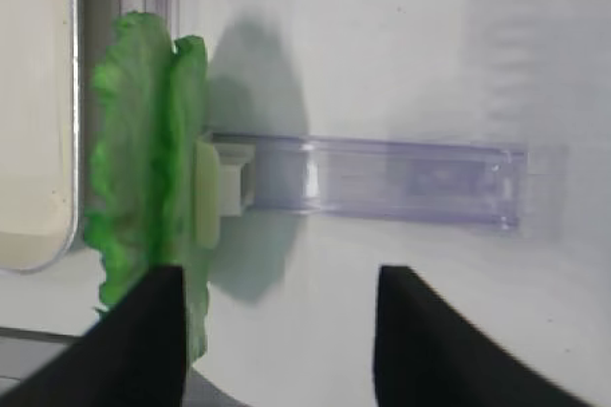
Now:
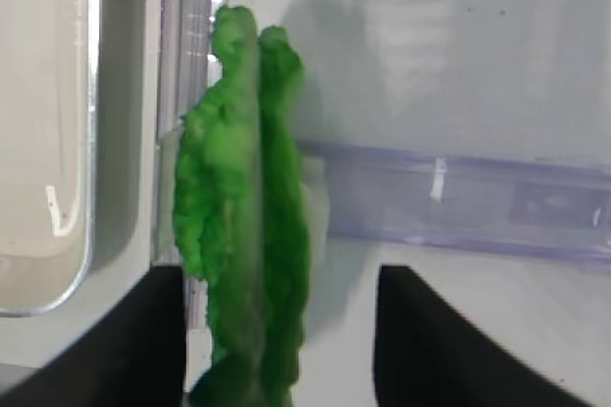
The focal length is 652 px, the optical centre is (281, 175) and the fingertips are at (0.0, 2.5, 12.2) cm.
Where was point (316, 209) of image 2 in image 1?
[227, 180]
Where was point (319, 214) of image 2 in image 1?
[230, 185]
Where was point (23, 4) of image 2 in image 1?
[31, 39]
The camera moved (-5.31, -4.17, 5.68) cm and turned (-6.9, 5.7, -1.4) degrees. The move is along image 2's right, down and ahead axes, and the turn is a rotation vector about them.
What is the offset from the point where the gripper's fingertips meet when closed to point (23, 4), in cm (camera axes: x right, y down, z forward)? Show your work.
In image 1: (31, 39)
Lens distortion: small
Without the rotation = (31, 39) rotated by (6.9, -5.7, 1.4) degrees = (-52, -61)
Disparity in x = -52 − 23 = -75 px
Pixels from centre = -52 − 281 = -333 px
Depth = (focal length × move right − pixels from centre × move ahead) / disparity = (652 × (-5.31) − (-333) × 5.68) / (-75) = (-3462.12 − (-1891.44)) / (-75) = -1570.68 / (-75) = 20.9 cm
Right of the camera = (x − centre x) × depth / focal length = (23 − 281) × 20.9 / 652 = -8.3 cm
Down from the camera = (y − centre y) × depth / focal length = (4 − 175) × 20.9 / 652 = -5.5 cm
Offset = (right, down, depth) − fingertips = (-8.3, -5.5, 20.9) − (0.0, 2.5, 12.2) = (-8.3, -8.0, 8.7) cm
Is that point where the fingertips would close? no
